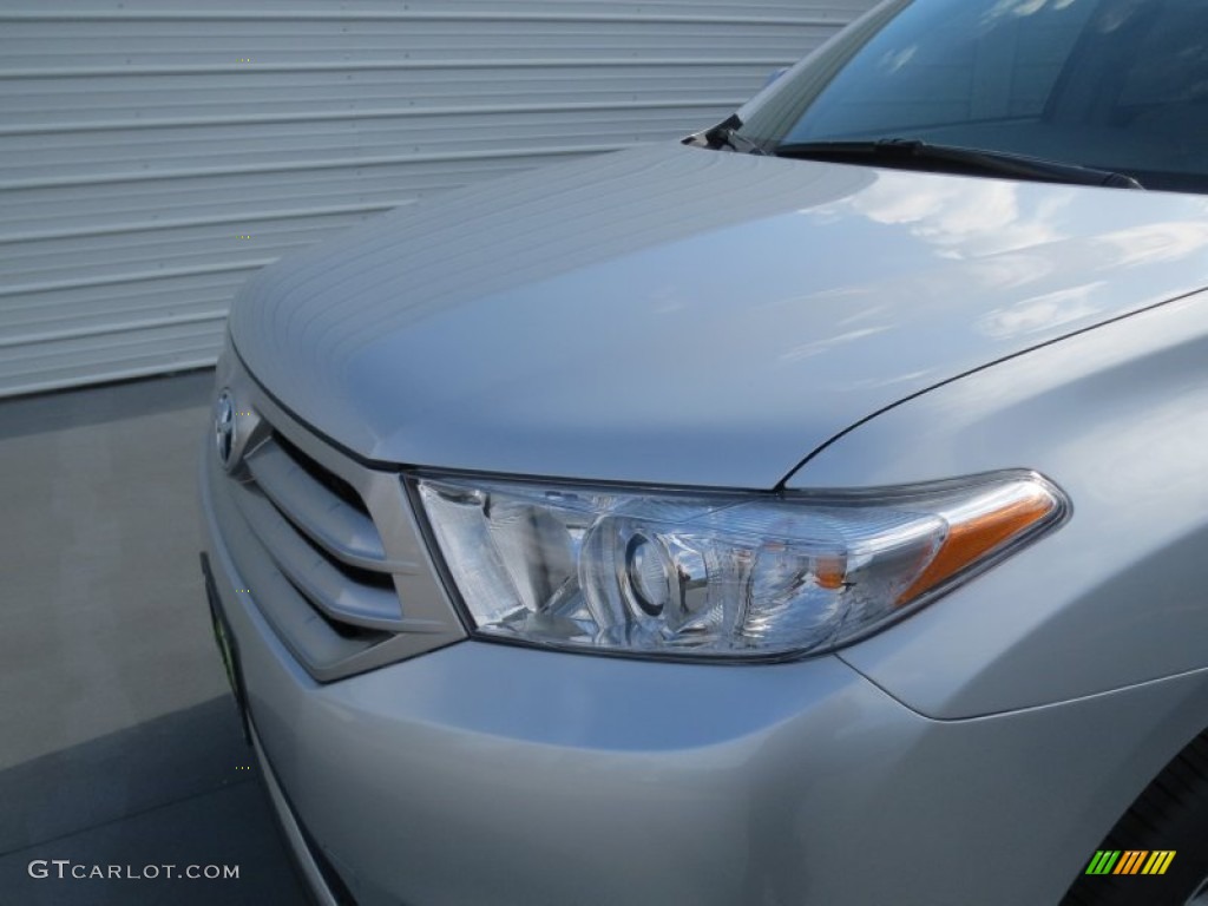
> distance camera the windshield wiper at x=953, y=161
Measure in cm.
roughly 266 centimeters
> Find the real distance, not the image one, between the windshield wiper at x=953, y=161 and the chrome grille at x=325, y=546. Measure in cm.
roughly 106 centimeters
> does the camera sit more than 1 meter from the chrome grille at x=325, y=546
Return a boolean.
true
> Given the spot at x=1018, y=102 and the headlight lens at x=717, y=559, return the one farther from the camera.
the spot at x=1018, y=102
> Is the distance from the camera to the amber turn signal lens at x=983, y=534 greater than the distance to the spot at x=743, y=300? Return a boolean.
false
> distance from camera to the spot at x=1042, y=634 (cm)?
roughly 186 centimeters
